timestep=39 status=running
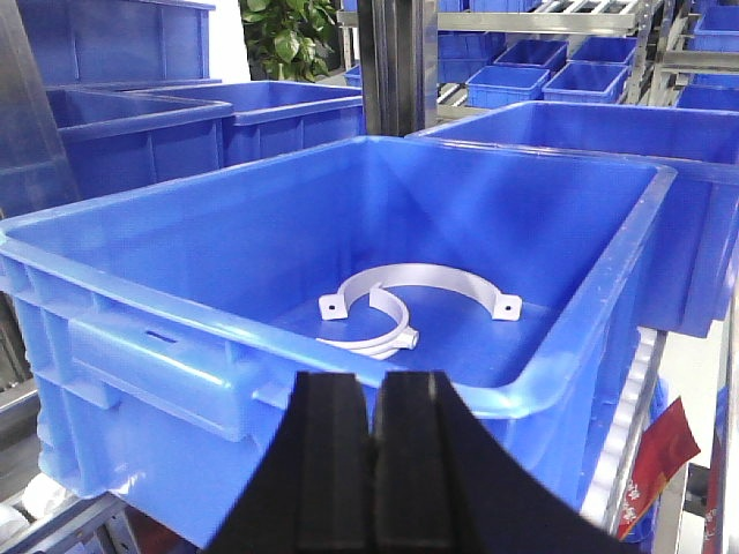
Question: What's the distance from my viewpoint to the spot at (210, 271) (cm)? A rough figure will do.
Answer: Somewhere near 47 cm.

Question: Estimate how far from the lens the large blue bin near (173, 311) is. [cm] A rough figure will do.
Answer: 24 cm, roughly.

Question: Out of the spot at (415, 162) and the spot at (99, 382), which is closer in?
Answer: The closer one is the spot at (99, 382).

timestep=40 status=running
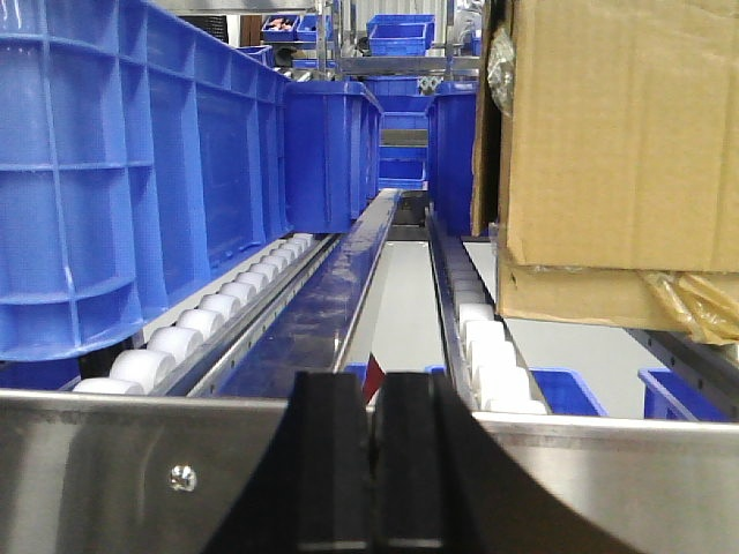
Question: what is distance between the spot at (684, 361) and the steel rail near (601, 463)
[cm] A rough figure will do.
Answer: ~22 cm

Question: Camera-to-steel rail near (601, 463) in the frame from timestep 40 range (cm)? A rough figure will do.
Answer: Depth: 19 cm.

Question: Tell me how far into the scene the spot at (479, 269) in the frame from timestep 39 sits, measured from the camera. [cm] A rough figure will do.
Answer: Somewhere near 62 cm.

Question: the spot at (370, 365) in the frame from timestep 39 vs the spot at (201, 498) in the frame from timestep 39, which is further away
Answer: That's the spot at (201, 498) in the frame from timestep 39.

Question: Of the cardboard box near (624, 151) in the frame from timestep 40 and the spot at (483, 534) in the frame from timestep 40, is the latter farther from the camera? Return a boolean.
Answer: false

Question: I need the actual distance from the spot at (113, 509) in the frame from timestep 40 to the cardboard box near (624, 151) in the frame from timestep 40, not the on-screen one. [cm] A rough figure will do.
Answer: Best guess: 28 cm.

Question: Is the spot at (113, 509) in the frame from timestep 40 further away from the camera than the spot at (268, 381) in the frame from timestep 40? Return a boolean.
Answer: false

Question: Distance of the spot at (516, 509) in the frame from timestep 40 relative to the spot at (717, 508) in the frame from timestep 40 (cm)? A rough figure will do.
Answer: Best guess: 16 cm.

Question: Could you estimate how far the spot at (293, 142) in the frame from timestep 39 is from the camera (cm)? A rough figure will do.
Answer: It's 85 cm away.

